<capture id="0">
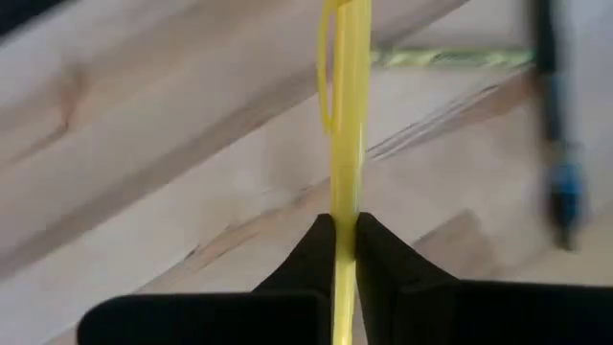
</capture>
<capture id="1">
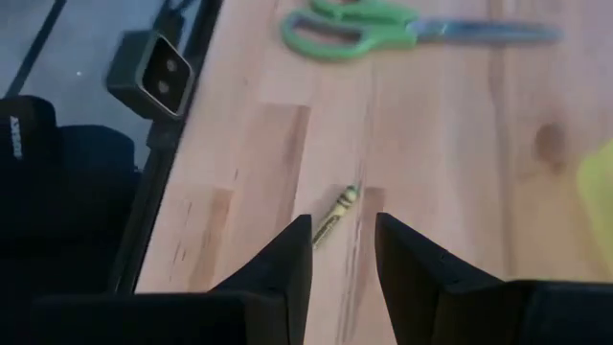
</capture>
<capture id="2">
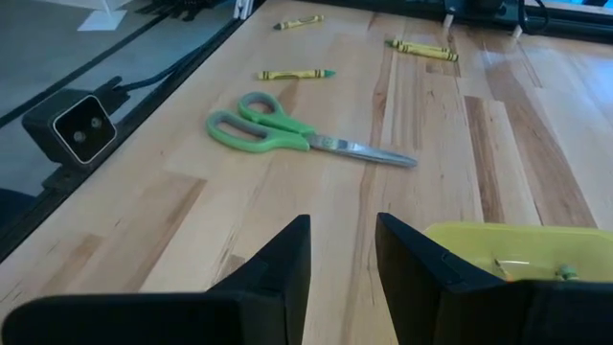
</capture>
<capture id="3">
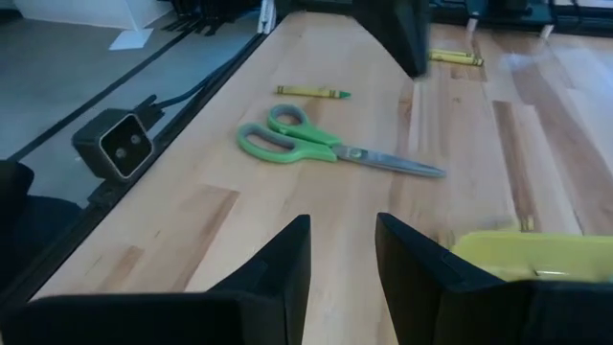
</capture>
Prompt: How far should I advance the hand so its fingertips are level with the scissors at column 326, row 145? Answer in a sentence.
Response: The axial distance from the jaws to the scissors at column 326, row 145 is 185 mm.

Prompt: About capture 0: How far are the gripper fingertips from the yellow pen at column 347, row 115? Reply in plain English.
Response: Straight-line range from the fingertips to the yellow pen at column 347, row 115: 38 mm.

